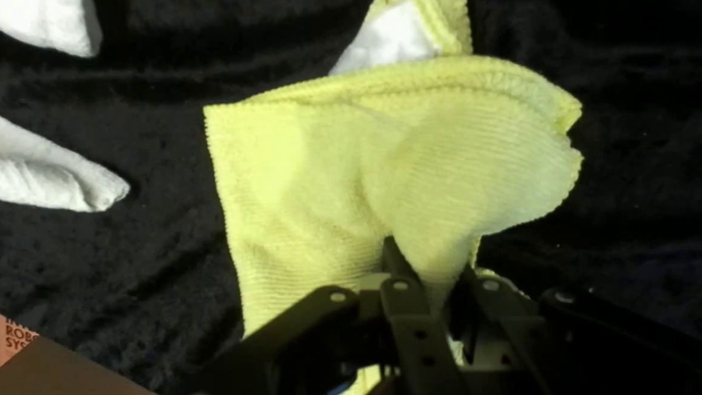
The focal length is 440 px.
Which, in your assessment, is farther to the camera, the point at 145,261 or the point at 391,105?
the point at 145,261

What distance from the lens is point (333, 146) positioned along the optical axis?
15.8 cm

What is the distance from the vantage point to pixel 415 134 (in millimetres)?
145

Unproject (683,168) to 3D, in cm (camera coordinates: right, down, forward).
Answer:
(12.0, -1.1, 16.3)

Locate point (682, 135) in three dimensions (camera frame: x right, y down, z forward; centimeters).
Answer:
(11.7, -2.2, 16.0)

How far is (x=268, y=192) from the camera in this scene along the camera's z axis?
0.564 feet

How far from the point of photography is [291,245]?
17.0 cm

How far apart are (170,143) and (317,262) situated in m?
0.085

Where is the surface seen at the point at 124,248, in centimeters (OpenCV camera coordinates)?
(-11.1, 2.5, 21.4)

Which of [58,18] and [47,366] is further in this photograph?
[47,366]

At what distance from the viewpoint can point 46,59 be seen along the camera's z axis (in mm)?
183

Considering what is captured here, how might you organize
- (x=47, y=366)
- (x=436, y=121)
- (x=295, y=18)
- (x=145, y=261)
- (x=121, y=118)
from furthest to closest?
(x=47, y=366) → (x=145, y=261) → (x=121, y=118) → (x=295, y=18) → (x=436, y=121)

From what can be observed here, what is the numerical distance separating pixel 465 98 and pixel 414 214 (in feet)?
0.127

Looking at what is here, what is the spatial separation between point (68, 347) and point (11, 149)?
0.386 ft

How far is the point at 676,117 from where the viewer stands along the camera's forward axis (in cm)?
15.8

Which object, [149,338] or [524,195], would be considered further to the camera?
[149,338]

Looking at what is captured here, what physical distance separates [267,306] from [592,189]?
13.3 centimetres

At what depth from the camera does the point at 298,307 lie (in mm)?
114

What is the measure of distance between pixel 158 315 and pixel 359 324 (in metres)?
0.151

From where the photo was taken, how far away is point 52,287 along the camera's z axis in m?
0.230

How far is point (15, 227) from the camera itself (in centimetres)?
21.8

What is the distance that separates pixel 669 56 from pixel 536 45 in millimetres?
43

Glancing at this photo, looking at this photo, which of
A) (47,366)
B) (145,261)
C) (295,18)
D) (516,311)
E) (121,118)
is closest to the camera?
(516,311)
